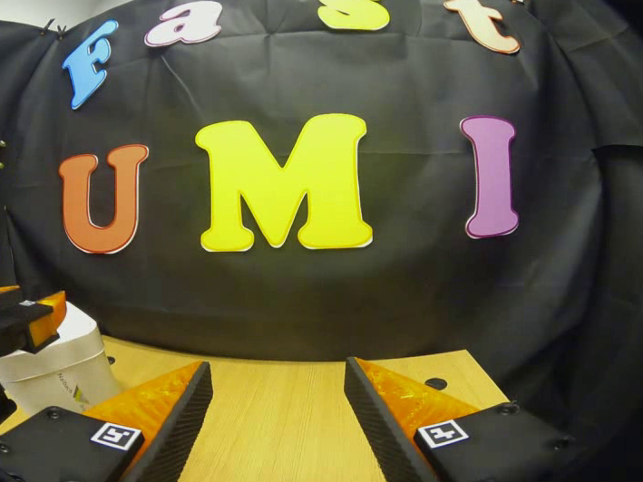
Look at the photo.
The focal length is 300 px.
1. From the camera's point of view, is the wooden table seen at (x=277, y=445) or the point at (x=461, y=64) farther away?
the point at (x=461, y=64)
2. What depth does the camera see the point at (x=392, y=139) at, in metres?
0.609 m
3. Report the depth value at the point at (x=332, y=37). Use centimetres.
58.9 cm
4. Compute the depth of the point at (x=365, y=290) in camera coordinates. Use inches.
25.5 in
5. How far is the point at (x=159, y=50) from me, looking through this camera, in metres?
0.522 m
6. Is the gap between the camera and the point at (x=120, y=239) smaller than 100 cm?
yes
